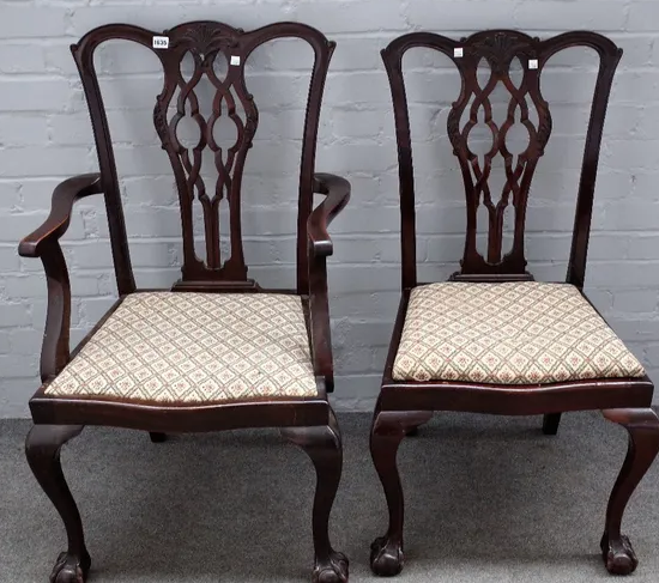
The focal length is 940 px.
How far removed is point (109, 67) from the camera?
2.10 meters

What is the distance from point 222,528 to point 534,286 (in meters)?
0.85

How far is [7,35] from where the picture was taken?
2072 millimetres

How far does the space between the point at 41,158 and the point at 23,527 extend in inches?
32.9

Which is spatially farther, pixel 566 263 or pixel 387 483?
pixel 566 263

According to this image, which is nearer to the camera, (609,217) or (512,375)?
(512,375)

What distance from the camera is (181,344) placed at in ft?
5.88

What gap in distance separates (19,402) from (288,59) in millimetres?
1147

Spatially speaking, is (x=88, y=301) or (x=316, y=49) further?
(x=88, y=301)

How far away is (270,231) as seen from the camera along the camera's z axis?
226 cm

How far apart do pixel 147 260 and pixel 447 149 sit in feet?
2.53

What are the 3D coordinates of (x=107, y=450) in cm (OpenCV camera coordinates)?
(-55, 39, 232)

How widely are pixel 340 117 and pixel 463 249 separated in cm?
44

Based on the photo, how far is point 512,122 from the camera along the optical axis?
201cm

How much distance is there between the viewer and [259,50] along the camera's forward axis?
2095 millimetres

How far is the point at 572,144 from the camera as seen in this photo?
218 centimetres

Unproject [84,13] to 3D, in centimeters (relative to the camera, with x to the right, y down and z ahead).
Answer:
(-54, -61, 206)

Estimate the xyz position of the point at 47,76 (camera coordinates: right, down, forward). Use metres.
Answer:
(-0.63, -0.48, 2.11)

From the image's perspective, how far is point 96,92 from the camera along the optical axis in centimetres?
196

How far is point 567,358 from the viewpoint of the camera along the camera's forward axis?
1718 mm

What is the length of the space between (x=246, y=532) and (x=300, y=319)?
1.59 ft
